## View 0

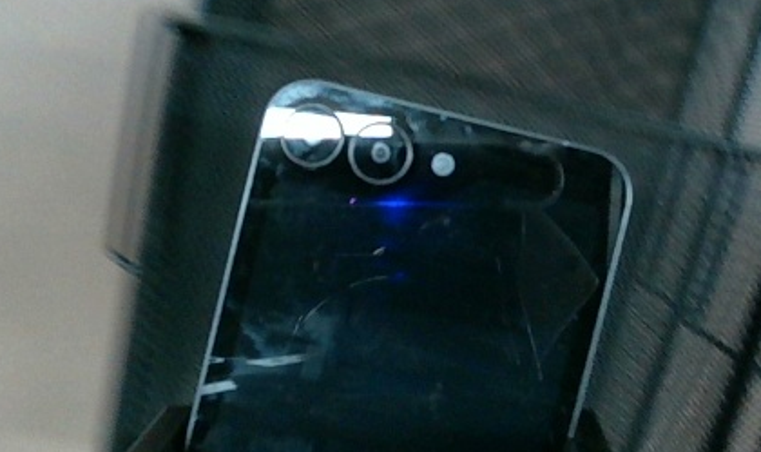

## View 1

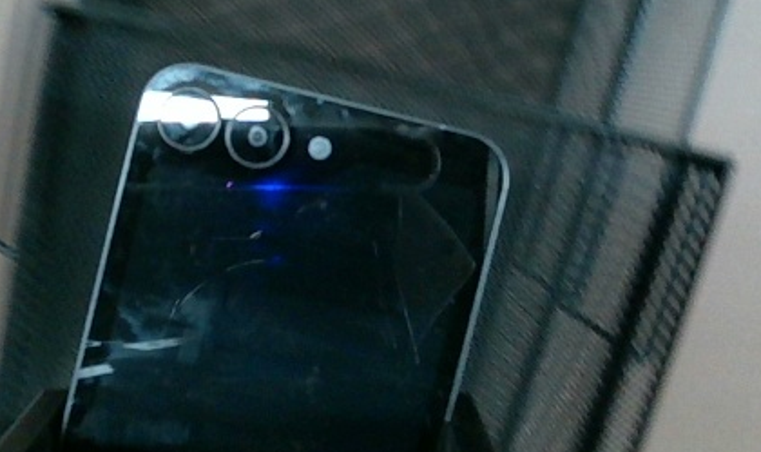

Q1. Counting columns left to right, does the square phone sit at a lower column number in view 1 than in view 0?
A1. yes

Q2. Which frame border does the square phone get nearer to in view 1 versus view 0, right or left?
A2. left

